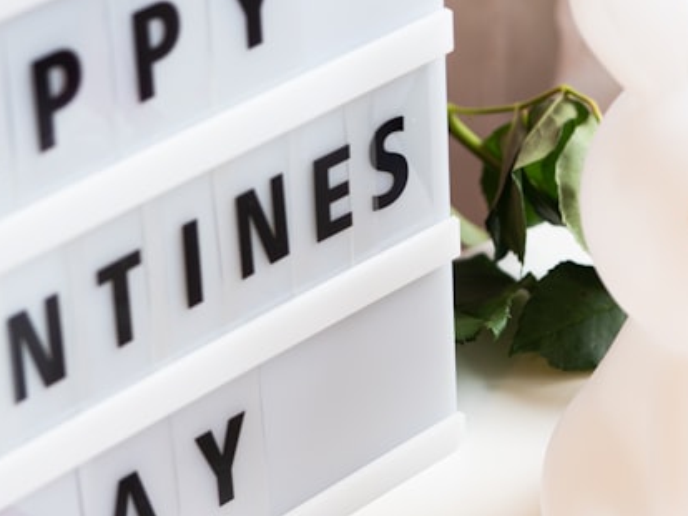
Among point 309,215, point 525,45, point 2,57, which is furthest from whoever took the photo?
point 525,45

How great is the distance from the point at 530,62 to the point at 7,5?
0.60 m

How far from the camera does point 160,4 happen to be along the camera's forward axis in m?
0.64

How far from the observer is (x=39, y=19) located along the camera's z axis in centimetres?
61

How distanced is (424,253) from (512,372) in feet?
0.38

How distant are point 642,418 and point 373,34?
165 millimetres

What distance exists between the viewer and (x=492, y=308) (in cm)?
85

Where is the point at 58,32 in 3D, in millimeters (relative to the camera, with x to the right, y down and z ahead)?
(-87, -68, 619)

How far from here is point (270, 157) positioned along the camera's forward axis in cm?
70

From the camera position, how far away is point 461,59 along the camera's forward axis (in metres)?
1.15

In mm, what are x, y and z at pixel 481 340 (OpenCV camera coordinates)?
(61, 36, 880)

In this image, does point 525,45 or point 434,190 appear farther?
point 525,45

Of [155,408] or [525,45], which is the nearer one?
[155,408]

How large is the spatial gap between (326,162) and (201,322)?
74mm

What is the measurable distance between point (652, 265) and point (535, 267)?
0.25m

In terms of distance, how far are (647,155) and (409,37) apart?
0.12 meters

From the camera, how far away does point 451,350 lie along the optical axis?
2.60 ft

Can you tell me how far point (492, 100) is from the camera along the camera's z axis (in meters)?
1.15

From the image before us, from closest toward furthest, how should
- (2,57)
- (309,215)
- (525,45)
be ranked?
(2,57)
(309,215)
(525,45)

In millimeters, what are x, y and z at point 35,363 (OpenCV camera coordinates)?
(-100, 34, 650)

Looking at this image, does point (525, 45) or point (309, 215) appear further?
point (525, 45)

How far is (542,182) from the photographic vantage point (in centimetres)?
84

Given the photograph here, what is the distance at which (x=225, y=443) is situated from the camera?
72 cm
